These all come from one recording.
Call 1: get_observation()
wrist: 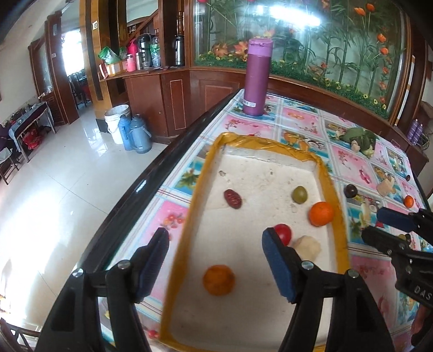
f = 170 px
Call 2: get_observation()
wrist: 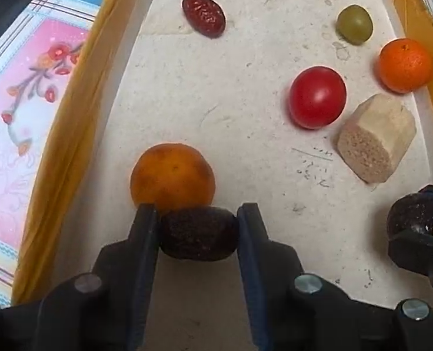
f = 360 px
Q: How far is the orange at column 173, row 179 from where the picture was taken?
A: 0.125 m
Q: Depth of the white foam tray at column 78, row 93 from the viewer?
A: 0.117 m
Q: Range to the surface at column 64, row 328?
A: 0.065 m
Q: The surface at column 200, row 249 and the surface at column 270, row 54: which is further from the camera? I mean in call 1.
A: the surface at column 270, row 54
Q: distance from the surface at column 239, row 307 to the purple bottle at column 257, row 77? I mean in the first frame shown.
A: 0.457 m
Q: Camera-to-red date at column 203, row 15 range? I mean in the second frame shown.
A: 0.186 m
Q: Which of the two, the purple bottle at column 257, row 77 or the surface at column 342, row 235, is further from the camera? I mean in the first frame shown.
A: the purple bottle at column 257, row 77
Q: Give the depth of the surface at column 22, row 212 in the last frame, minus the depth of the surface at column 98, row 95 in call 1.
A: -1.372 m
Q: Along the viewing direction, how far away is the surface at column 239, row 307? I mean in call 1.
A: 0.136 m
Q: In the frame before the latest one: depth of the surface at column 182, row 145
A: 0.325 m
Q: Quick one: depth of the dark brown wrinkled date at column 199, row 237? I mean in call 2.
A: 0.115 m
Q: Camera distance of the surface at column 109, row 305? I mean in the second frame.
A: 0.077 m
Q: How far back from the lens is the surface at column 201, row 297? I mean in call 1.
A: 0.142 m
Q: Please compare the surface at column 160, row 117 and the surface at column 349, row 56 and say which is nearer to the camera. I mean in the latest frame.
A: the surface at column 160, row 117
